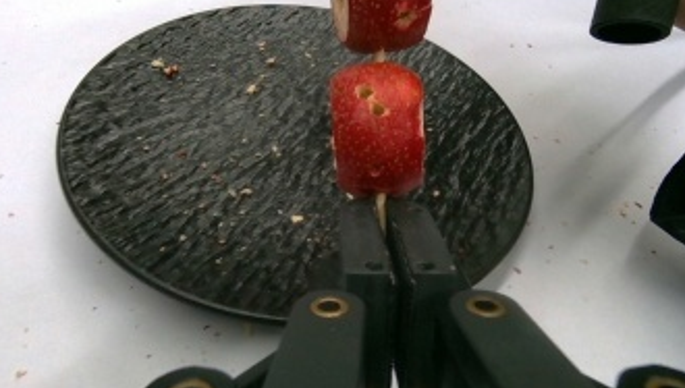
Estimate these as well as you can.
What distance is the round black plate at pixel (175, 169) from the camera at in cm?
18.9
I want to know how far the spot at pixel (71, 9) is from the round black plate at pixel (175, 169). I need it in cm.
17.3
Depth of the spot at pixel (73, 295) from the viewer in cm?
15.9
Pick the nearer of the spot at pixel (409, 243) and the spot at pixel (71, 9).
spot at pixel (409, 243)
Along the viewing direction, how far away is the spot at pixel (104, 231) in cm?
15.3
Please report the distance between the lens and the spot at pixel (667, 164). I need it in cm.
26.0
